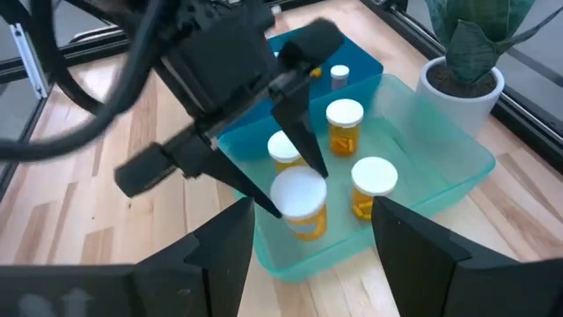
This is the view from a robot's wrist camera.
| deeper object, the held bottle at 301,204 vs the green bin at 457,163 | the green bin |
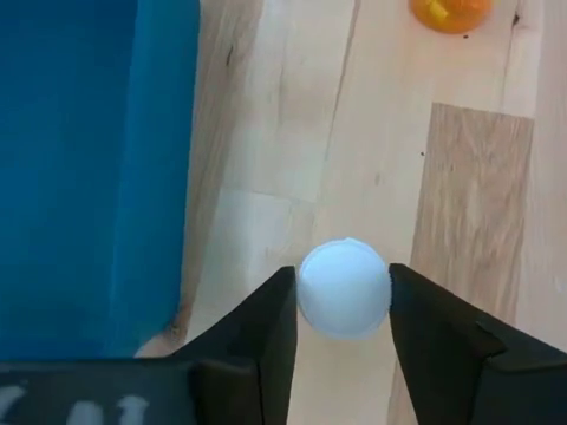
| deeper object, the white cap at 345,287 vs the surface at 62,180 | the surface at 62,180 |
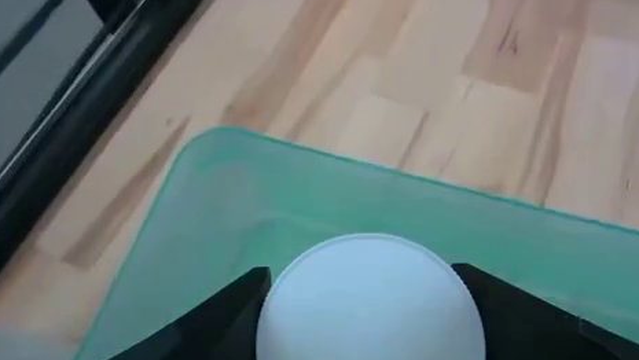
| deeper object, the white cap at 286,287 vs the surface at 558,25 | the surface at 558,25 |
